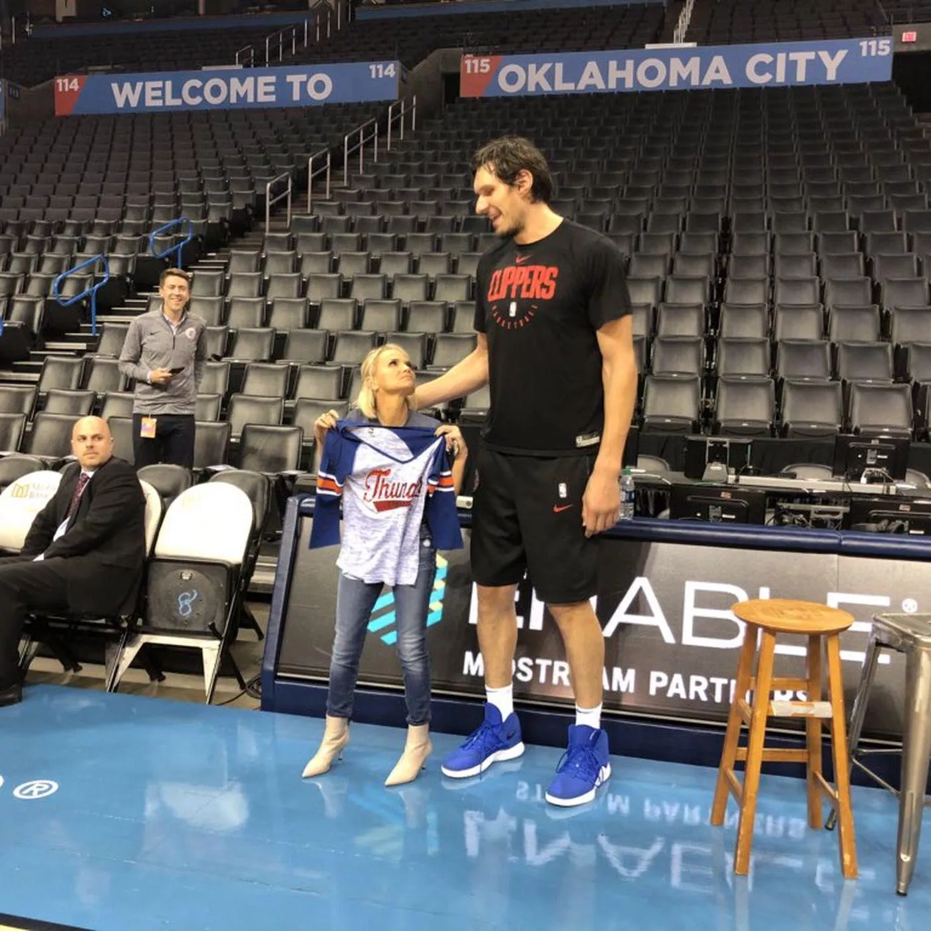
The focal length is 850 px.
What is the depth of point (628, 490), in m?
3.662
